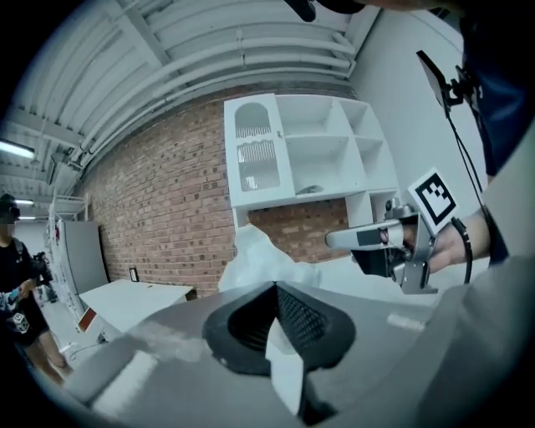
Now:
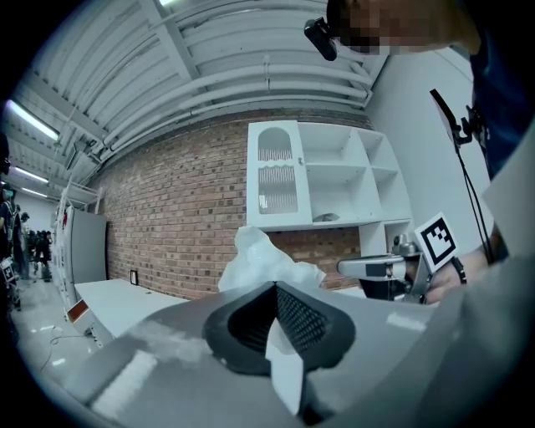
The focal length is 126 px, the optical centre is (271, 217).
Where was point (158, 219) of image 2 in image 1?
[147, 212]
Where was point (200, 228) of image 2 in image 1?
[188, 215]
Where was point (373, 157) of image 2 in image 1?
[356, 127]
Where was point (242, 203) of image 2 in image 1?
[226, 184]
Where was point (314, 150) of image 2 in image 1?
[294, 123]
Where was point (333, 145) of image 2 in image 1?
[315, 117]
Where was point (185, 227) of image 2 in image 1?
[174, 216]
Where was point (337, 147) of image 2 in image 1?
[318, 118]
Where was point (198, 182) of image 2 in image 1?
[181, 169]
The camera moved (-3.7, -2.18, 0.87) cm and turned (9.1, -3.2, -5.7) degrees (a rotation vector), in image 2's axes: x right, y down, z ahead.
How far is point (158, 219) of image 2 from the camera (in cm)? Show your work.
Same point in image 1: (147, 212)
Lens distortion: too large to triangulate
Estimated depth ≈ 86.9 cm
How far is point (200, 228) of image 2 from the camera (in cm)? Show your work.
Same point in image 1: (188, 215)
Lens distortion: too large to triangulate
Estimated depth ≈ 84.0 cm
